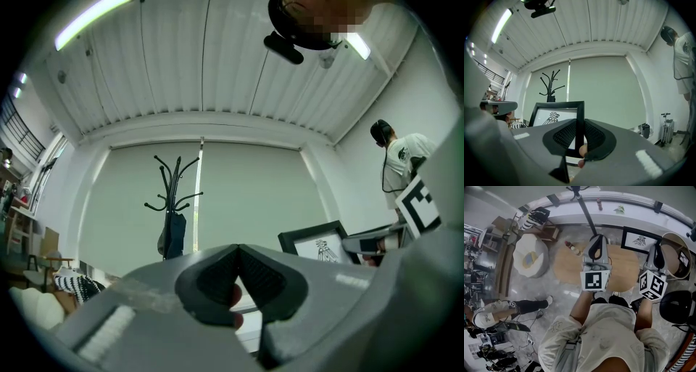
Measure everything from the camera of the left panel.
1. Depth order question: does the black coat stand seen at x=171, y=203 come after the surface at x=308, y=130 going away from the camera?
no
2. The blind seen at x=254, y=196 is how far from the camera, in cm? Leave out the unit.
123.5
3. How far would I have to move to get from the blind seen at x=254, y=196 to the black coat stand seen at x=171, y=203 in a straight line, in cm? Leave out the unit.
88.9
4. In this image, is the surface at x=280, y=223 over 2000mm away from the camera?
no
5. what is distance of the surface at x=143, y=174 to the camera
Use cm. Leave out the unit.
114.6
